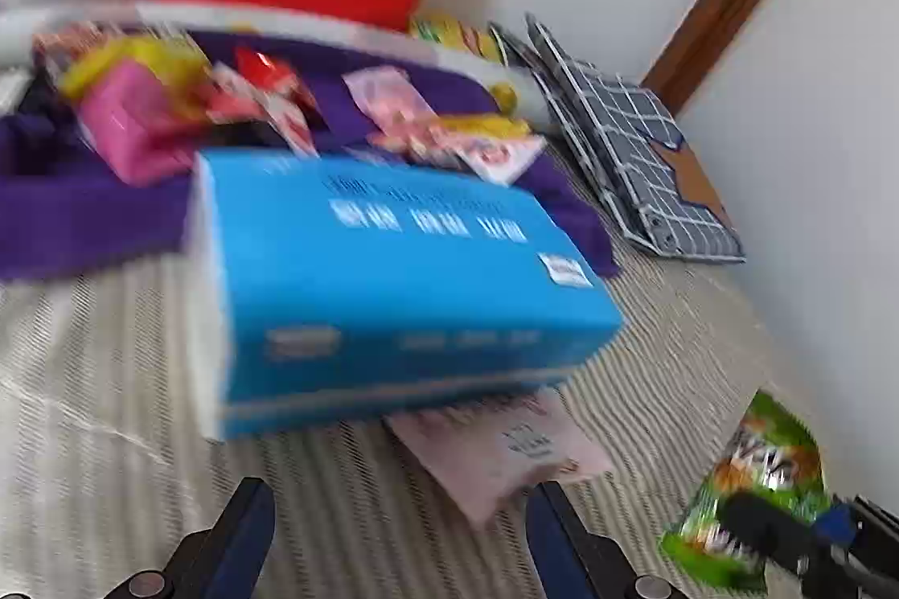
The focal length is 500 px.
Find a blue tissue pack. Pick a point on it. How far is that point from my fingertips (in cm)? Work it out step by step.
Where the fingertips would meet: at (402, 491), depth ≈ 13.1 cm
Blue tissue pack: at (350, 289), depth ≈ 13.2 cm
Forward = object depth − fingertip depth = 13.2 − 13.1 = 0.1 cm
Right of the fingertips ≈ -1.4 cm
Down from the fingertips ≈ -5.5 cm
Straight-line distance = √(forward² + right² + down²) = √(0.1² + (-1.4)² + (-5.5)²) = 5.7 cm
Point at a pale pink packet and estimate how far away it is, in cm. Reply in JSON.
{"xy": [488, 448], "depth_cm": 17.5}
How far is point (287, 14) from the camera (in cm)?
30.4
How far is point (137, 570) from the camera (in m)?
0.117
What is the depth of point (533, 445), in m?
0.179
